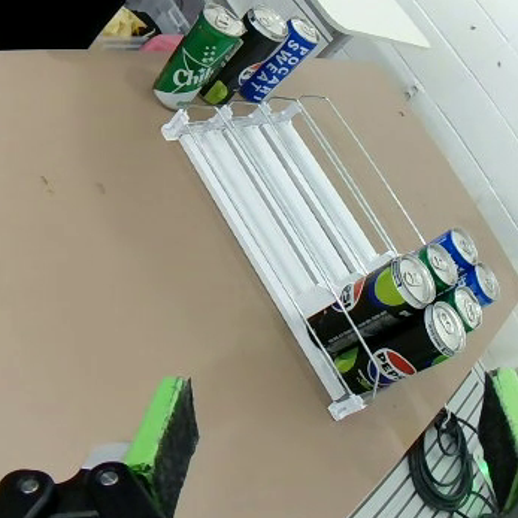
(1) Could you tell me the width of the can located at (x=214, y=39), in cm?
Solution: about 4.7 cm
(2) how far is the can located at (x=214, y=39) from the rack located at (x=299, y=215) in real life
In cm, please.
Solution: about 24.1 cm
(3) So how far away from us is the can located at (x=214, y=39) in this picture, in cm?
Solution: about 56.1 cm
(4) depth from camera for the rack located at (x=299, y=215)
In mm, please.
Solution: about 673 mm
